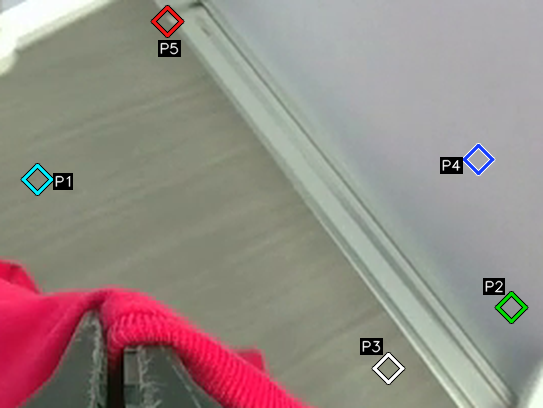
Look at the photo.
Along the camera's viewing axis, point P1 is 24.9 inches out.
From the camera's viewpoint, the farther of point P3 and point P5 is point P5.
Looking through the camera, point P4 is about 27.5 inches away.
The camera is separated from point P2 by 28.6 inches.
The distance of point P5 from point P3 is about 15.3 inches.
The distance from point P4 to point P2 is 5.3 inches.
